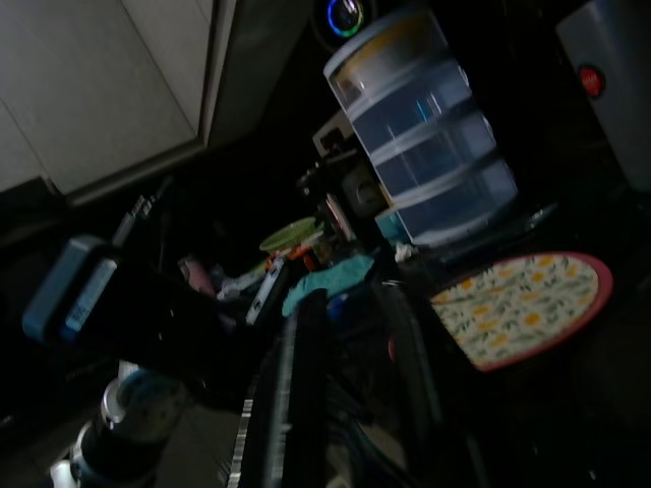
Depth ordering question: the point at 124,166 in front of the point at 460,183 relative to the camera? -> Nope
The point at 614,129 vs the point at 352,86: is the first one nearer the camera? -> Yep
How much farther off is the point at 402,175 than the point at 598,115? In inches, please. -> 10.1
Length of the straight line joining the point at 598,115 and the point at 342,241? In inches, please. -> 24.5
Where along the depth axis is the point at 342,241, counting from the camera? In inches, please. -> 40.4
